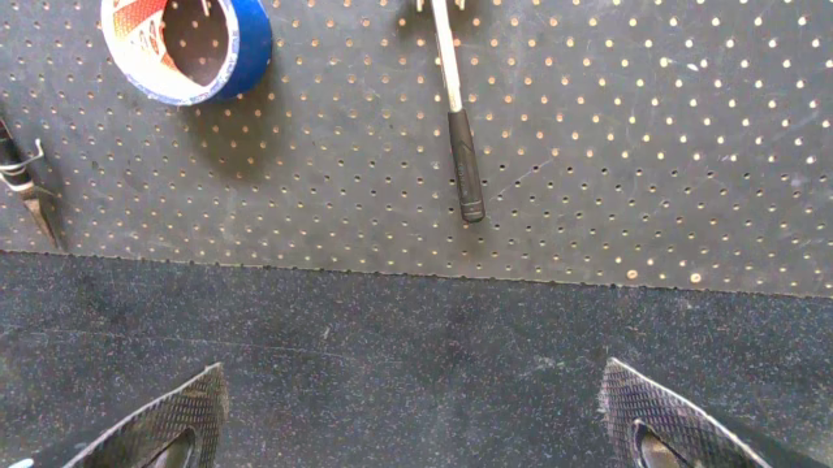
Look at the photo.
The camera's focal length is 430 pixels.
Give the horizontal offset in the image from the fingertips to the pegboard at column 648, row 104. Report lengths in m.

right by 0.161 m

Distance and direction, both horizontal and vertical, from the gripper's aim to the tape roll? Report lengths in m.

left by 0.189 m and up by 0.064 m

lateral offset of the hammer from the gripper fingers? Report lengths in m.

right by 0.040 m

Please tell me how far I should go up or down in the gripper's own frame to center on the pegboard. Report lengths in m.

up by 0.015 m

